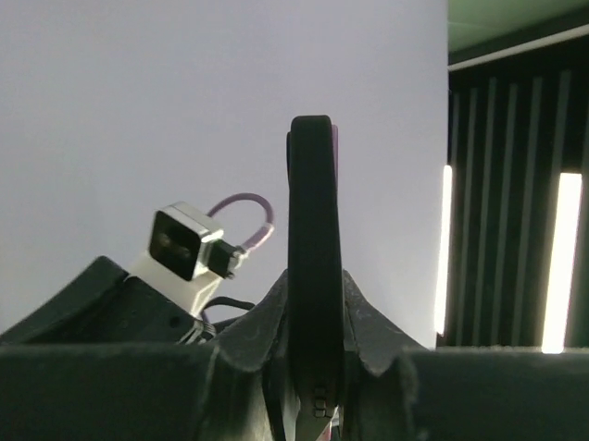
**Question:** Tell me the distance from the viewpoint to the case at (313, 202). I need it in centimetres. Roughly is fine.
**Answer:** Depth: 10 cm.

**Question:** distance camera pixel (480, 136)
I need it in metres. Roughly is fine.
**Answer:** That's 2.36 m.

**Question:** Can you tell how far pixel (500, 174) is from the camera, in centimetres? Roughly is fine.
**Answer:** Approximately 225 cm.

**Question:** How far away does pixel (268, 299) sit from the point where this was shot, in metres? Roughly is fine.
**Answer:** That's 0.11 m.

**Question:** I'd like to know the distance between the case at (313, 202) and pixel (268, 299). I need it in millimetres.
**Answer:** Approximately 29 mm.

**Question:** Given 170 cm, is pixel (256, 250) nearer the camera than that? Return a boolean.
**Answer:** True

